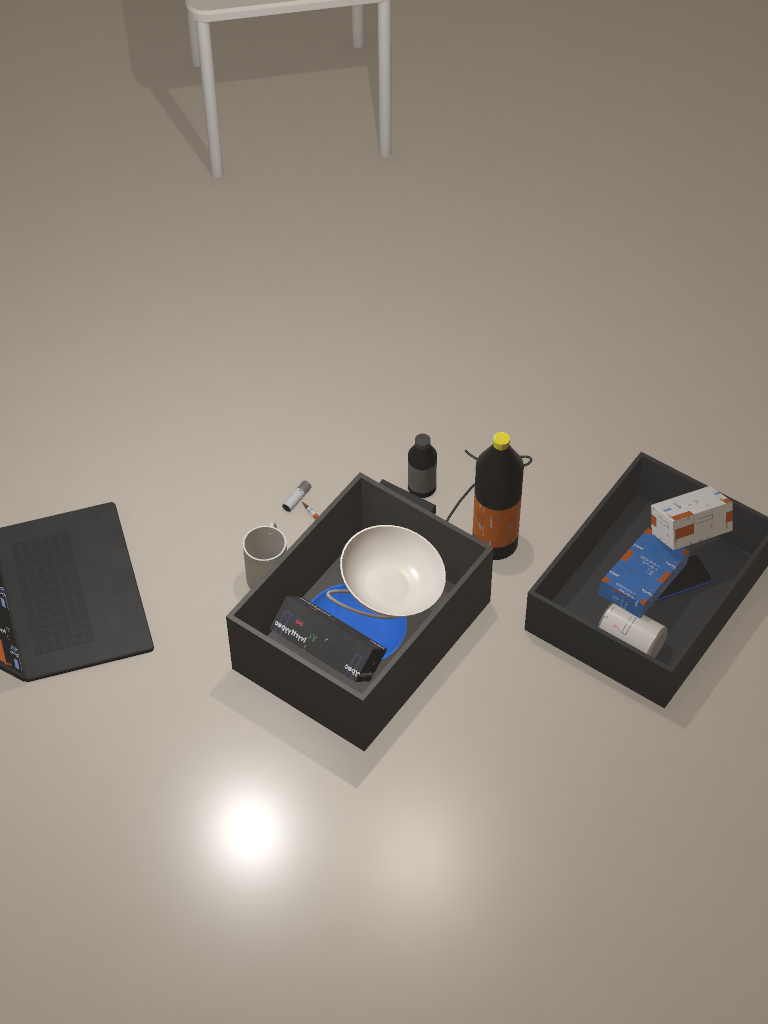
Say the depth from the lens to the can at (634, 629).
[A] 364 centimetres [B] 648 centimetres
A
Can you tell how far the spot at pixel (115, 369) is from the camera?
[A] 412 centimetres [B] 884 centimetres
A
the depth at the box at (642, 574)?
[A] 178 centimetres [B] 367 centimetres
B
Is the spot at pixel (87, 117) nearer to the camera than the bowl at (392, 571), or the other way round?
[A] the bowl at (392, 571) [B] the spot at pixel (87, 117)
A
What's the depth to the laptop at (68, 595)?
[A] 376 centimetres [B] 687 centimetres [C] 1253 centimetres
A
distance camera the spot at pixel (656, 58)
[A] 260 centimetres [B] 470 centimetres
B
